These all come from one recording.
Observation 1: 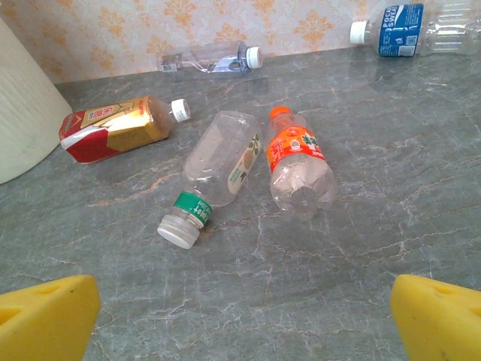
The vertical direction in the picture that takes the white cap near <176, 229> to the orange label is up.
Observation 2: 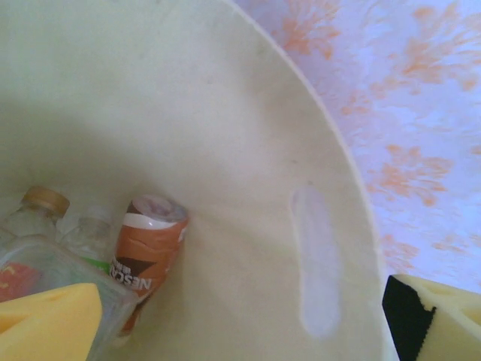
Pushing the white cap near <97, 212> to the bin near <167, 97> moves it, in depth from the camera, closer
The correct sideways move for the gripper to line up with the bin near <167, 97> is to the left.
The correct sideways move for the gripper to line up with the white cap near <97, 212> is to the left.
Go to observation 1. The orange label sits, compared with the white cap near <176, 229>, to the right in the photo.
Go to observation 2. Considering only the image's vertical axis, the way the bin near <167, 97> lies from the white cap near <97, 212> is up.
